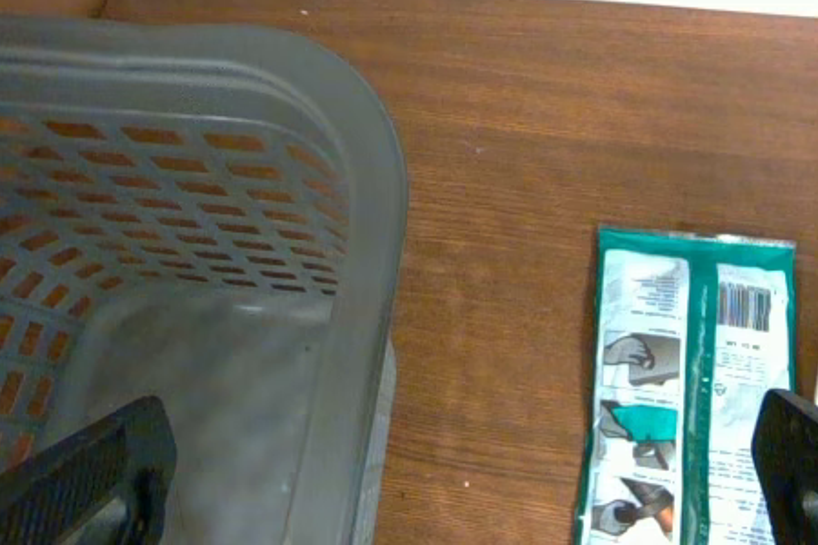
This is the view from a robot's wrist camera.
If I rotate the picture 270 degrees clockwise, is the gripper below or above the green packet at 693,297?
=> Below
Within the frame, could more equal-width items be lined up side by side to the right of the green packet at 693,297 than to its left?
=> No
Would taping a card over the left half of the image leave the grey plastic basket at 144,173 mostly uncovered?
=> No
